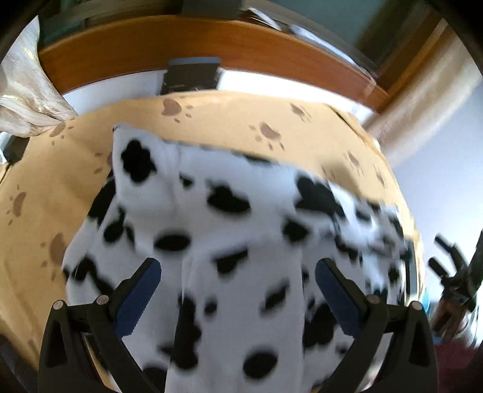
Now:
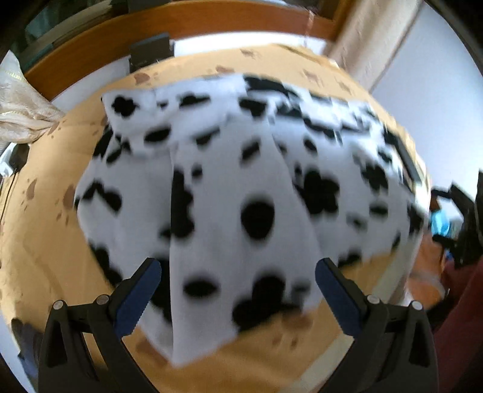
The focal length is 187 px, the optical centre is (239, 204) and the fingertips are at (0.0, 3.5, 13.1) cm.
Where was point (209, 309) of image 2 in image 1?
out of view
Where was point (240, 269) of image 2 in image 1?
out of view
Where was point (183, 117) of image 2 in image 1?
[208, 226]
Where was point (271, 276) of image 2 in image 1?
out of view
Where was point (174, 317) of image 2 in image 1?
out of view
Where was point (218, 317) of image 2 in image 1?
out of view
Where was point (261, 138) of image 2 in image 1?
[290, 281]
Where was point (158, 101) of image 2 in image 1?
[182, 173]
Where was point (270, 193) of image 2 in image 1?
[278, 348]
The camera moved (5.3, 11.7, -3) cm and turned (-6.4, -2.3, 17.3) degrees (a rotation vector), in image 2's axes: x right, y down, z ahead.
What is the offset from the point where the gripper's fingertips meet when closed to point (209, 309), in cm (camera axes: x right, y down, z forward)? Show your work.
Same point in image 1: out of view, so can't triangulate
Depth by eye ~ 15.1 cm
Right of the camera ~ -2.7 cm
Down from the camera ~ 9.6 cm
From the fingertips = (right, down, depth) - fingertips = (-2.7, 9.6, 15.1) - (0.0, 3.5, 13.1) = (-2.7, 6.1, 2.0) cm
Between the fingers? no
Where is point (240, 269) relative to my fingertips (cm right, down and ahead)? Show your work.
Same point in image 1: out of view, so can't triangulate
Depth by eye ~ 16.6 cm
Right of the camera ~ 0.1 cm
Down from the camera ~ 6.0 cm
From the fingertips = (right, down, depth) - fingertips = (0.1, 6.0, 16.6) - (0.0, 3.5, 13.1) = (0.1, 2.5, 3.5) cm
Between the fingers? no
